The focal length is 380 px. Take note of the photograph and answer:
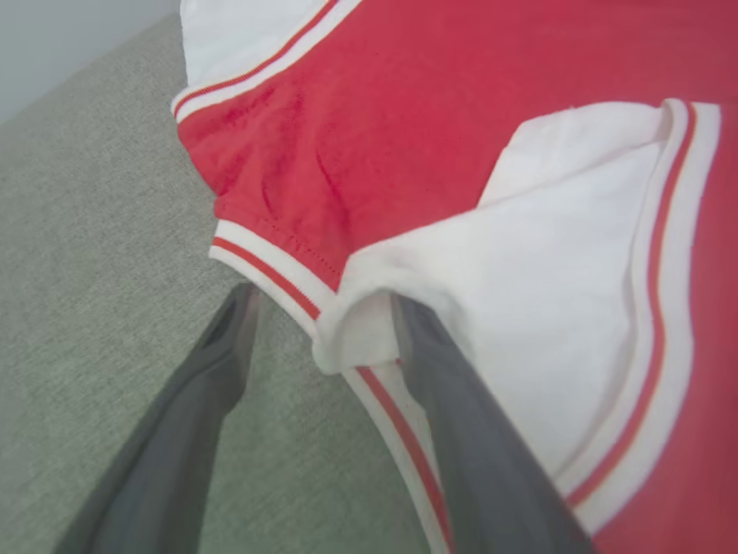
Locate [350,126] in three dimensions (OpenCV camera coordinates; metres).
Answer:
(-0.008, -0.063, 0.155)

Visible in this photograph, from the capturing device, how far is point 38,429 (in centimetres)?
12.6

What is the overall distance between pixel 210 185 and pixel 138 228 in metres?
0.04

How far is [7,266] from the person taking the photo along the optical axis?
0.515ft

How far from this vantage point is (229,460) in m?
0.12

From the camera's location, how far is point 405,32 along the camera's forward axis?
0.573 ft

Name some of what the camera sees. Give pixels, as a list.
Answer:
- folded white sleeve (545, 254)

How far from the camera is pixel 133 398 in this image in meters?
0.13

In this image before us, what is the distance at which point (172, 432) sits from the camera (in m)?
0.07

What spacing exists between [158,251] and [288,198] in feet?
0.20

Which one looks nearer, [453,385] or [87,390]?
[453,385]

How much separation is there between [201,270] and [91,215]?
0.227 ft

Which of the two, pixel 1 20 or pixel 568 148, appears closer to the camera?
pixel 568 148

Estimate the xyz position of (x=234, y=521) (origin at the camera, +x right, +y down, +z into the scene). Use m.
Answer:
(-0.040, 0.074, 0.111)

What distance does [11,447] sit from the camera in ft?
0.41

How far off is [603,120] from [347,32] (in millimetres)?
120

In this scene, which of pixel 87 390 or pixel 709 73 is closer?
pixel 87 390

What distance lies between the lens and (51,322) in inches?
5.58
